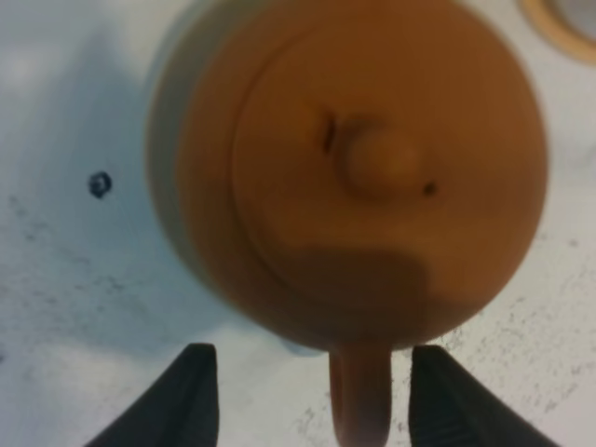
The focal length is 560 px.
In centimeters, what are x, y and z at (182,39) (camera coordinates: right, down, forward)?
(-3.4, -5.3, 16.9)

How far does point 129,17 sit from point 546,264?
0.483ft

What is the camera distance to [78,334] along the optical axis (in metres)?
0.175

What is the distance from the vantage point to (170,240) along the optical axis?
172 millimetres

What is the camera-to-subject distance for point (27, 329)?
0.174 meters

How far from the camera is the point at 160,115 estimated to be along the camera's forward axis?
16.9 centimetres

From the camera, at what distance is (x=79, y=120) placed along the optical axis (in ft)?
0.563

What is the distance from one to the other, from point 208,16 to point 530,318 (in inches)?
5.33

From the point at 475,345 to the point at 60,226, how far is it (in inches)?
5.23

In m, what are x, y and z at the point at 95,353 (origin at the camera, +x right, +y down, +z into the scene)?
(-0.062, 0.041, 0.175)

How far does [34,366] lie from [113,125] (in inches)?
3.06

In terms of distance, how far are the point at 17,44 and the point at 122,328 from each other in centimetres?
9.0

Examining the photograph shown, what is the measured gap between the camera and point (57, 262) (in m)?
0.172

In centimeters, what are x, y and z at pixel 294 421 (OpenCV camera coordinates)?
(-0.1, 6.3, 17.8)

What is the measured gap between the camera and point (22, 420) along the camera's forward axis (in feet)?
0.579

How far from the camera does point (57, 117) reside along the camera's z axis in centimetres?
17.2

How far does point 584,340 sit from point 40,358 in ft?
0.557

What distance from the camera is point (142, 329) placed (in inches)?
6.86
